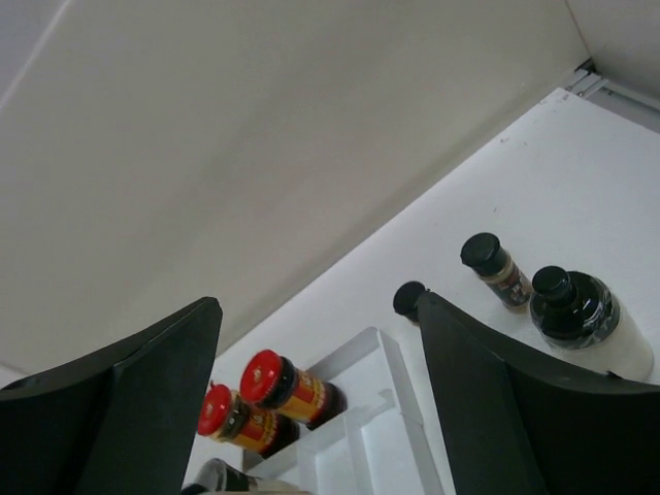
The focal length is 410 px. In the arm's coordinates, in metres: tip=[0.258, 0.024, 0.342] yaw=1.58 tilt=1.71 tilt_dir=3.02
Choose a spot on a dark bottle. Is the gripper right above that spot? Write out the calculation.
Dark bottle: pixel (482, 253)
Going straight down, the gripper lands: below the image
Error right in the image ~ 0.014 m
Error up in the image ~ 0.202 m
Image right, in the arm's axes = (cos(yaw), sin(yaw)) = (cos(1.58), sin(1.58)) = (-0.009, 1.000)
Image up, in the arm's axes = (-sin(yaw), cos(yaw)) = (-1.000, -0.009)
Move = error right * image right + error up * image up = 0.014 * (-0.009, 1.000) + 0.202 * (-1.000, -0.009) = (-0.202, 0.012) m
Target = tip + move = (0.258, 0.024) + (-0.202, 0.012) = (0.056, 0.036) m
Distance to move = sqrt((-0.202)**2 + 0.012**2) = 0.202 m
Lined up (within 0.02 m)? 0.202 >= 0.02, so no
